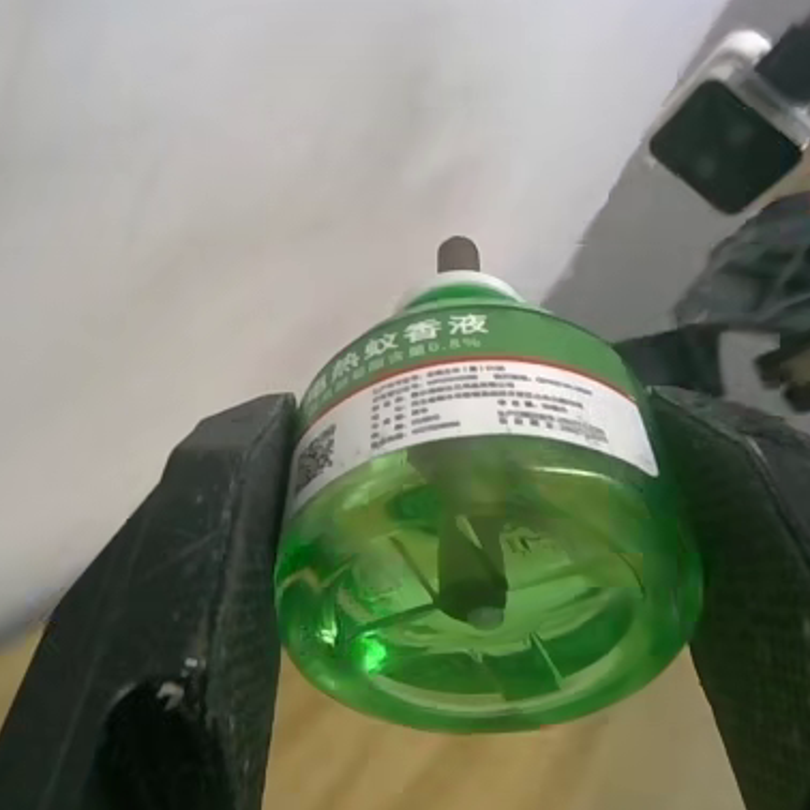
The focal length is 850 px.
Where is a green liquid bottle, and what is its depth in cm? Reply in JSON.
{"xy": [478, 511], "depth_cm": 7.8}
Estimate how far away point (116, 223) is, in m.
0.22
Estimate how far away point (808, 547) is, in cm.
6.4
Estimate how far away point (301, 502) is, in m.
0.08
